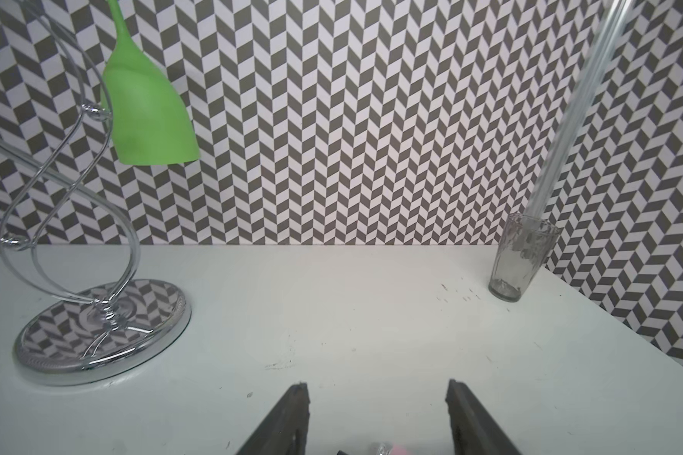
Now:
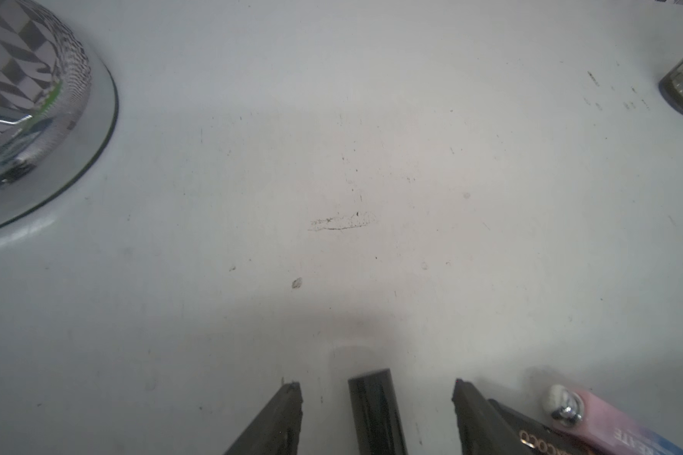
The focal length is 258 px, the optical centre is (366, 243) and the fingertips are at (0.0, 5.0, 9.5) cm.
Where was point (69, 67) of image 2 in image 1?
[177, 309]
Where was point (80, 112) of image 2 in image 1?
[174, 325]
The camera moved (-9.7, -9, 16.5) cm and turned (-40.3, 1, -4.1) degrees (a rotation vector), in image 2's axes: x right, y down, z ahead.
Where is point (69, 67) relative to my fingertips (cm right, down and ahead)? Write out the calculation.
In image 1: (177, 309)
Lens distortion: small, but non-square pixels can throw off triangulation
Estimated depth ≈ 14.7 cm
Right of the camera ≈ -17.0 cm
Down from the camera ≈ -9.4 cm
From the fingertips = (right, down, depth) - fingertips = (-17.0, -9.4, 14.7) - (0.0, 5.0, 9.5) = (-17.0, -14.4, 5.2) cm
Between the fingers? no
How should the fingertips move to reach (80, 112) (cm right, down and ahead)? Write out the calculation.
In image 1: (174, 325)
Lens distortion: small, but non-square pixels can throw off triangulation
Estimated depth ≈ 14.0 cm
Right of the camera ≈ -15.6 cm
Down from the camera ≈ -6.7 cm
From the fingertips = (right, down, depth) - fingertips = (-15.6, -6.7, 14.0) - (0.0, 5.0, 9.5) = (-15.6, -11.7, 4.5) cm
Between the fingers? no
